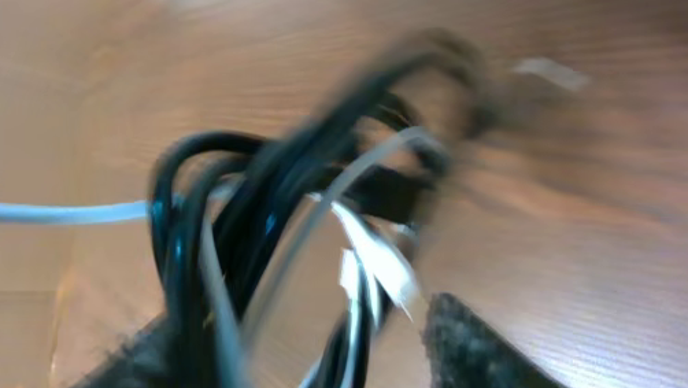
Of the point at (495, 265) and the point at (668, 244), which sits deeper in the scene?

point at (495, 265)

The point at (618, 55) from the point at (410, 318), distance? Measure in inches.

7.3

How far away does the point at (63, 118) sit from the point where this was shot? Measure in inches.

30.0

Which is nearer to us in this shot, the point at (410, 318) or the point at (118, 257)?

point at (410, 318)

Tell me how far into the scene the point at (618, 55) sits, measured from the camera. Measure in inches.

9.1

